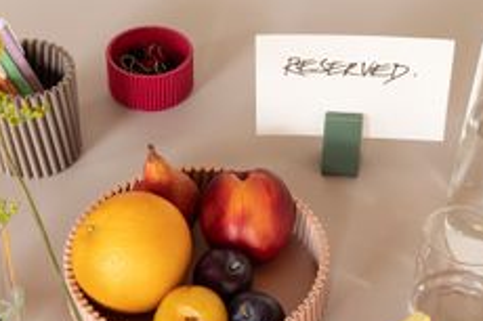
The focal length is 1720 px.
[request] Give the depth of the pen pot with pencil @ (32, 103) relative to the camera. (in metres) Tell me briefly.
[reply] The pen pot with pencil @ (32, 103) appears at a camera distance of 1.319m.
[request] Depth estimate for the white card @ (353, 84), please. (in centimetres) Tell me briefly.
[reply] In camera coordinates, the white card @ (353, 84) has a depth of 130.2cm.
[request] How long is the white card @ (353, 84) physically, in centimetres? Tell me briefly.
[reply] The longest measurement of the white card @ (353, 84) is around 14.5cm.
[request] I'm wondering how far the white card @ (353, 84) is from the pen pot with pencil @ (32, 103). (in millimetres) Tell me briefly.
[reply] As the crow flies, the pen pot with pencil @ (32, 103) to the white card @ (353, 84) is 246mm.
